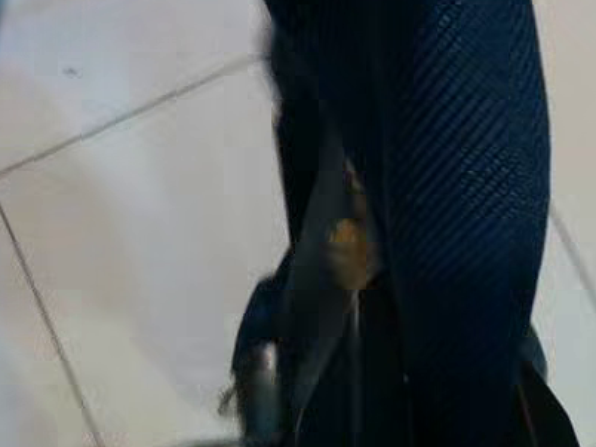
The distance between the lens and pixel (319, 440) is 69mm.
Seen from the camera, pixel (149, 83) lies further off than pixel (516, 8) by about 709mm.
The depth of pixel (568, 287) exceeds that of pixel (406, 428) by 637mm.
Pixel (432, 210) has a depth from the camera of 64mm.
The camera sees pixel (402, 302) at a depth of 70mm.
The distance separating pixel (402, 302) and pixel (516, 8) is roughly 35mm.
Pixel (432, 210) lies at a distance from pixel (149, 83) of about 754mm.
